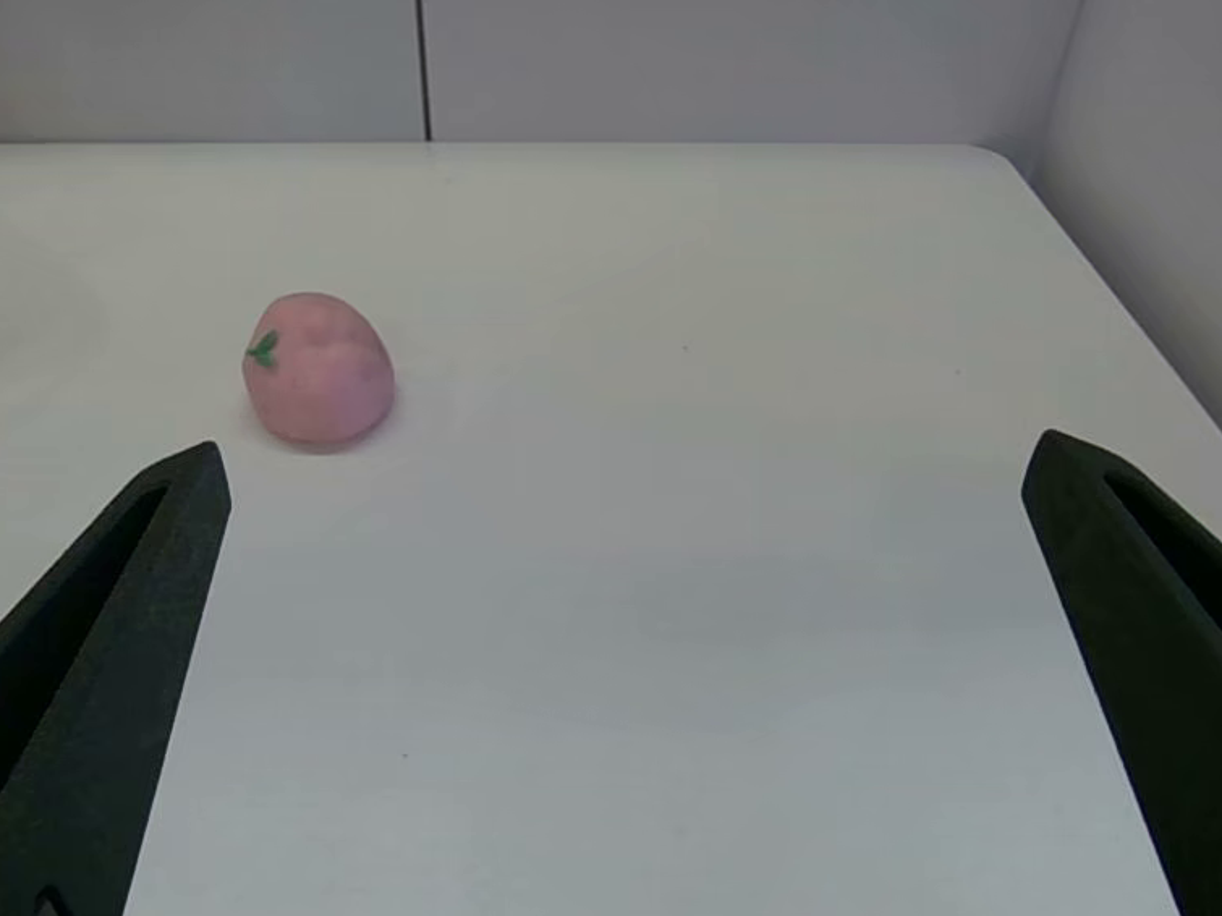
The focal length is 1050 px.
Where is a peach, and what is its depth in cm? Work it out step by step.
Location: (316, 366)
Opposite edges: (298, 293), (337, 450)
Size in pixels = sqrt((337 - 298)^2 + (450 - 293)^2) = 162 px
Real size ≈ 6.6 cm
Distance from the camera = focal length * real size / size in pixels = 1050 * 6.6 / 162 = 42.8 cm
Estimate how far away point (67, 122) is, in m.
0.678
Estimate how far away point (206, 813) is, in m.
0.293
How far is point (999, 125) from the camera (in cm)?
65.8
